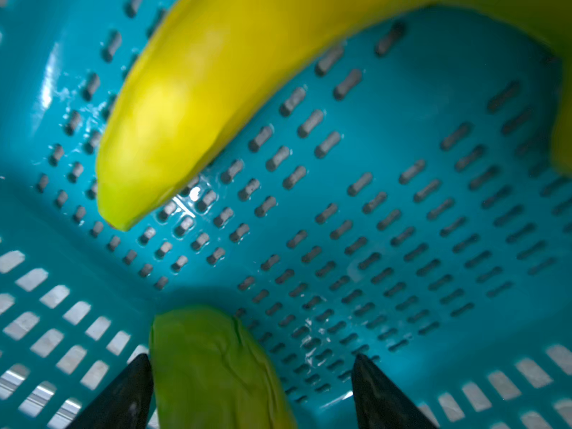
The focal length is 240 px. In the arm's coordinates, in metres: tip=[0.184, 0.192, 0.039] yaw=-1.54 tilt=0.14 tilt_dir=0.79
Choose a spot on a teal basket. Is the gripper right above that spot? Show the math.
Teal basket: at (383, 227)
Going straight down, the gripper lands at: (258, 293)
Error right in the picture ≈ 0.059 m
Error up in the picture ≈ 0.039 m
Picture right, in the arm's axes = (cos(yaw), sin(yaw)) = (cos(-1.54), sin(-1.54)) = (0.031, -1.000)
Picture up, in the arm's axes = (-sin(yaw), cos(yaw)) = (1.000, 0.031)
Move = error right * picture right + error up * picture up = 0.059 * (0.031, -1.000) + 0.039 * (1.000, 0.031) = (0.041, -0.058) m
Target = tip + move = (0.184, 0.192) + (0.041, -0.058) = (0.225, 0.134) m
Distance to move = sqrt(0.041^2 + (-0.058)^2) = 0.071 m
Lined up (within 0.02 m)? 0.071 >= 0.02, so no
